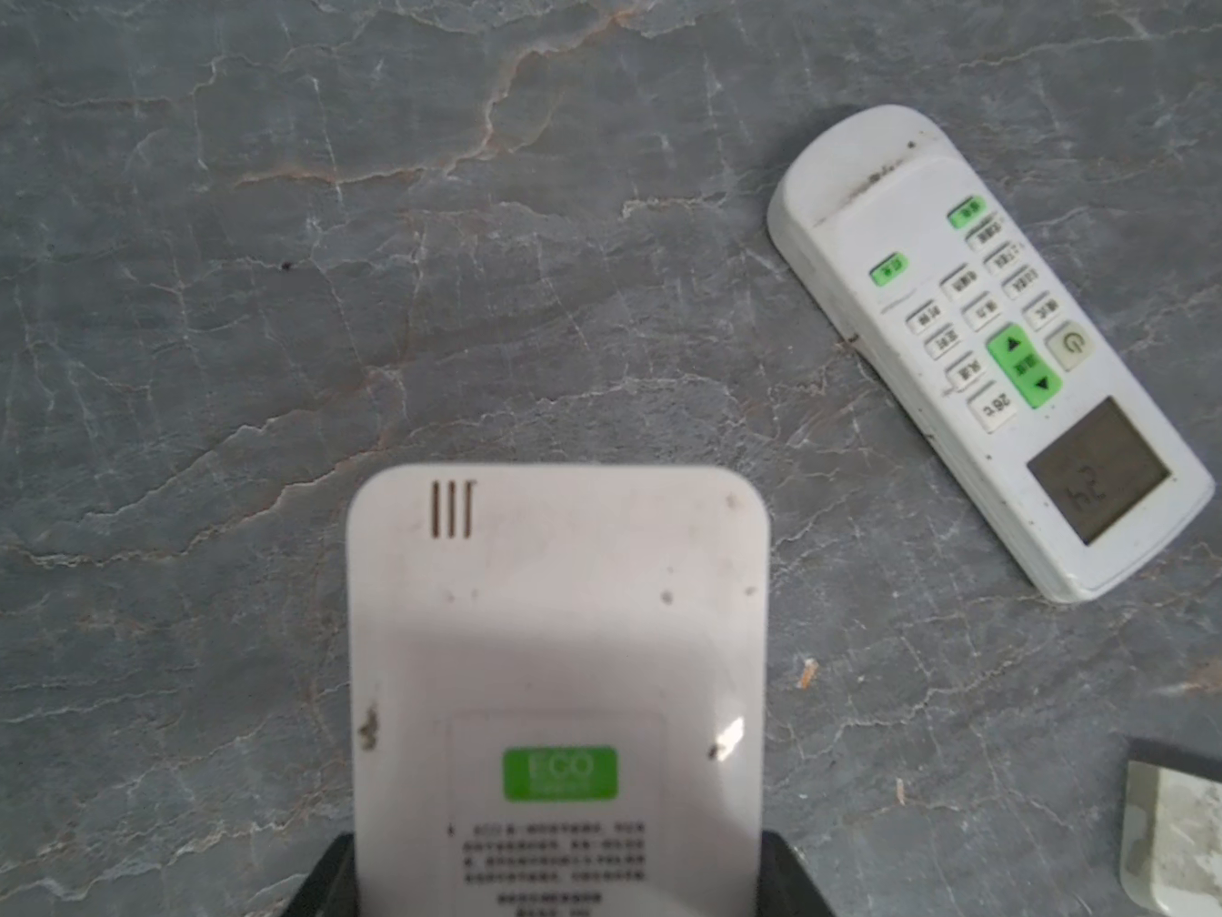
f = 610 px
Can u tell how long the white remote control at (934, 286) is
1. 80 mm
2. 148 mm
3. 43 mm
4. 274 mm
2
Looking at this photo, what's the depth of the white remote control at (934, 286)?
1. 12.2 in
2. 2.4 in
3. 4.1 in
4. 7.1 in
4
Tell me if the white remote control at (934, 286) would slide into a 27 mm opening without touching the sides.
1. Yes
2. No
2
